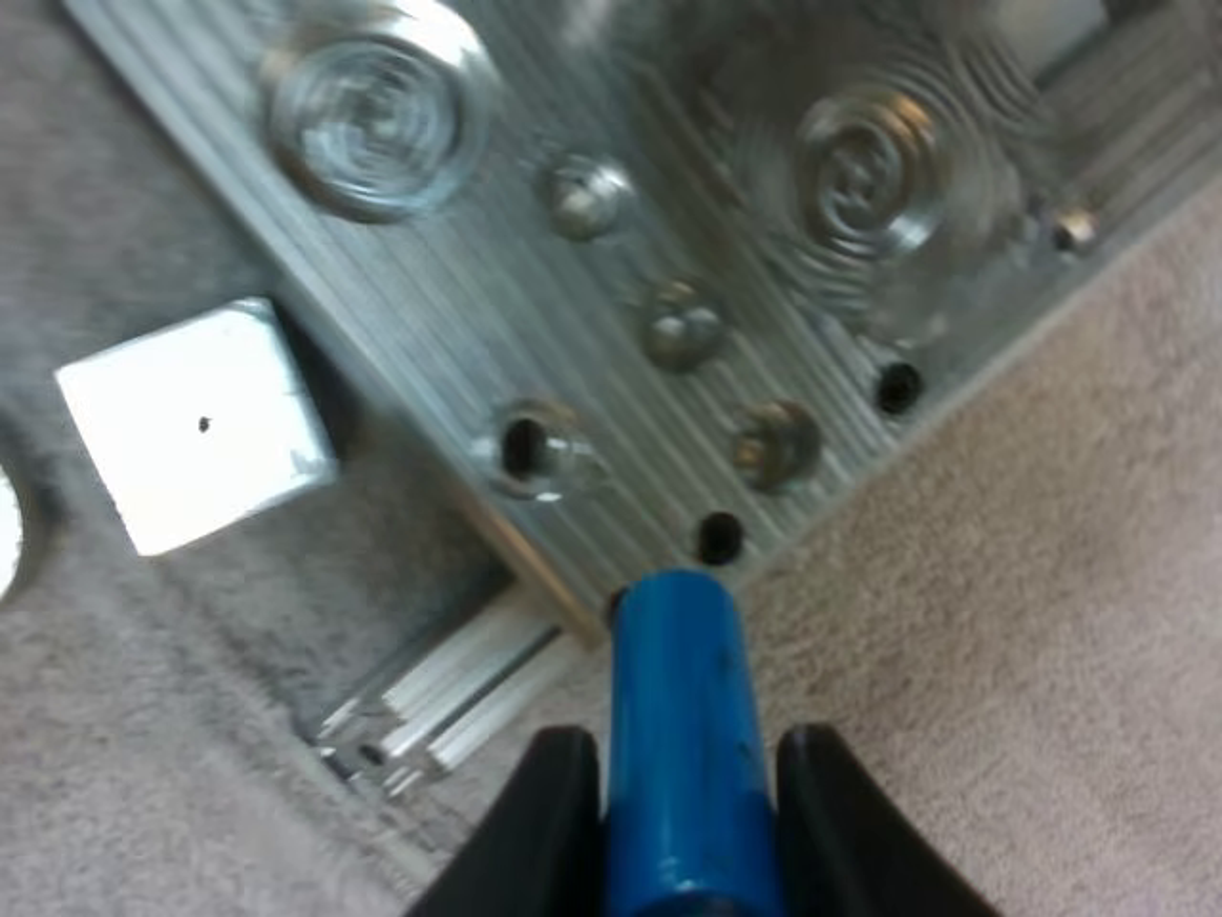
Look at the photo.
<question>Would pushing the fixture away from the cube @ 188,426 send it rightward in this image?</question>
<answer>Yes.</answer>
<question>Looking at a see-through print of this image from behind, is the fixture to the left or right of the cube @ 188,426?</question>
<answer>Left.</answer>
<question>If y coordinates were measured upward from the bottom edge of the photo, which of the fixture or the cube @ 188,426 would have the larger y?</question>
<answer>The fixture.</answer>
